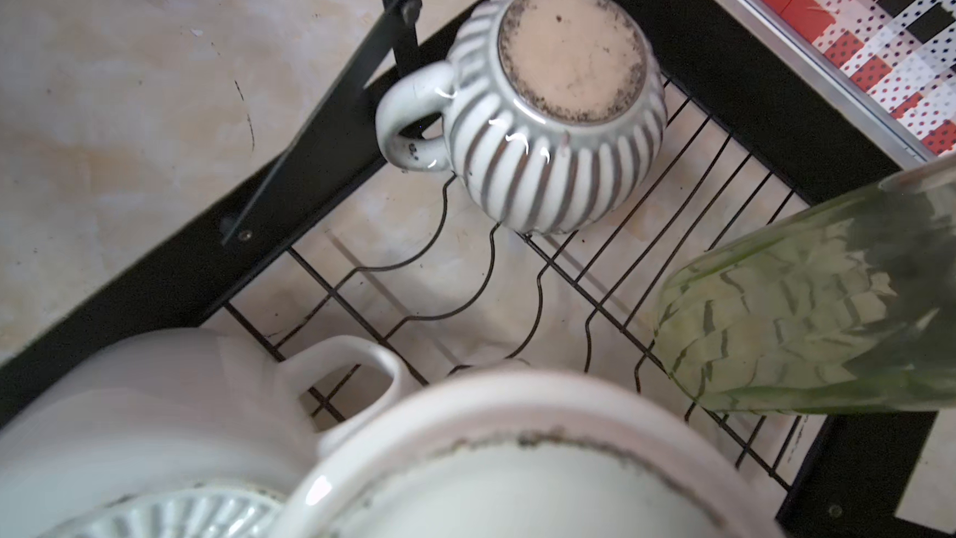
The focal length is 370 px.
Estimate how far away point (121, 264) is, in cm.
20.0
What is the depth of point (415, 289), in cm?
20.0
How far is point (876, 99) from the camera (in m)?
0.332
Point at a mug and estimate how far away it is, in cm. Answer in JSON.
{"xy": [544, 91], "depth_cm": 13.9}
